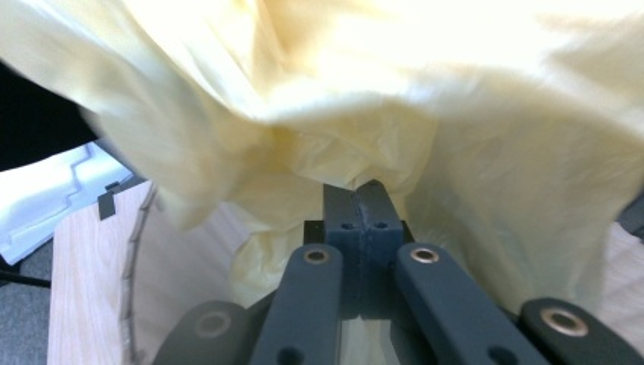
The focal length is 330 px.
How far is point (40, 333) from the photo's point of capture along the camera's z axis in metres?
1.068

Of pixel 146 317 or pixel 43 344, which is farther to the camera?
pixel 43 344

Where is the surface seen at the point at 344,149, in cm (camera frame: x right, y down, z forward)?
(0.7, -1.0, 10.3)

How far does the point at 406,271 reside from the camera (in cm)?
6.7

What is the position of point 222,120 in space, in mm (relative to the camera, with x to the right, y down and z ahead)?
(-25, -16, 85)

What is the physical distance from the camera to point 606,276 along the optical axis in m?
0.327

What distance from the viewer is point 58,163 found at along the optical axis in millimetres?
1380

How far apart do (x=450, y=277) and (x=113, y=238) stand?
0.469 m

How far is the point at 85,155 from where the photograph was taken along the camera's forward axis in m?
1.440

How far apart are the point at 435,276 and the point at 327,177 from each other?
0.052m

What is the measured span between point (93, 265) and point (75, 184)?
1.211m

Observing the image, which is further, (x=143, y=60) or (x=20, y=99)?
(x=20, y=99)

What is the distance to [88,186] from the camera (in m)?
1.365

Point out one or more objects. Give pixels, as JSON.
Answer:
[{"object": "bag", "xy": [365, 98]}]

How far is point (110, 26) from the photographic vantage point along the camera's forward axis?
0.067 meters

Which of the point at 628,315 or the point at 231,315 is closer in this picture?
the point at 231,315

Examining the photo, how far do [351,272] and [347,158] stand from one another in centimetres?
3.7

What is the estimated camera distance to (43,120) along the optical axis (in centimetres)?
116.3
